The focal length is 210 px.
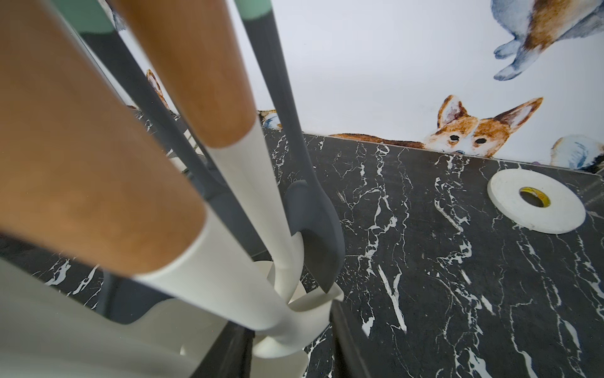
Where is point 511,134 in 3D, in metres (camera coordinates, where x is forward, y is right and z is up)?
(0.409, 0.426, 0.102)

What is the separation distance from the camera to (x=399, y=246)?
330mm

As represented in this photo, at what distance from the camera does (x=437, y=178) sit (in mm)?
402

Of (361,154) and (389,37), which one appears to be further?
(361,154)

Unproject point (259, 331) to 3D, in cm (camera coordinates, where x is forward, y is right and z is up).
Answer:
(7.6, -1.2, -4.7)

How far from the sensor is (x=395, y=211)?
0.37 metres

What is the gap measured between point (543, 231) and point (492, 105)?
213 millimetres

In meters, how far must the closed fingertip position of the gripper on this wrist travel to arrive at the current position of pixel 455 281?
0.31

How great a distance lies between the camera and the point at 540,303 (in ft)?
0.90

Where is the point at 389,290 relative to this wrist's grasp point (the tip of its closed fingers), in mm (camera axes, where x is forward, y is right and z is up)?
(199, 134, -78)

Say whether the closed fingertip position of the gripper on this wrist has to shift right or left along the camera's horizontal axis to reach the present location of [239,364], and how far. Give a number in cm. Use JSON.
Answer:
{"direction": "left", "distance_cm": 1.6}

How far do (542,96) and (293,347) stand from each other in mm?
540

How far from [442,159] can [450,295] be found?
10.12 inches

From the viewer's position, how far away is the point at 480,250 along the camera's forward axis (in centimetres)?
31.7

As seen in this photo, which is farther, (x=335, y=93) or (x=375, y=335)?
(x=335, y=93)

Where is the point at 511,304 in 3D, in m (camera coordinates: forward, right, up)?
(0.274, 0.284, -0.137)

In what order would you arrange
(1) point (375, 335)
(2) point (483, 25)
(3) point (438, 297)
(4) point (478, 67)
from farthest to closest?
(4) point (478, 67) → (2) point (483, 25) → (3) point (438, 297) → (1) point (375, 335)

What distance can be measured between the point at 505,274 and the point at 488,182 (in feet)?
0.55

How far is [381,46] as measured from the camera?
1.206 ft

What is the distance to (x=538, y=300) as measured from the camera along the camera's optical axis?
27.5 centimetres

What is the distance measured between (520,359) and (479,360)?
0.05 m

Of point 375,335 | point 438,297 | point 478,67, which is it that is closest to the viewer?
point 375,335

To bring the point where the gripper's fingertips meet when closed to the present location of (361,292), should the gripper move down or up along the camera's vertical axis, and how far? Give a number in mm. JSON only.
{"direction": "down", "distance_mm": 81}

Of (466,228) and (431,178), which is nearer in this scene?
(466,228)

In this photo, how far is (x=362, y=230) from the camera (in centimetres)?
35.0

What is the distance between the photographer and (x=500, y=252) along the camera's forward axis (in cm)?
31.4

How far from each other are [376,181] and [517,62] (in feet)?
0.89
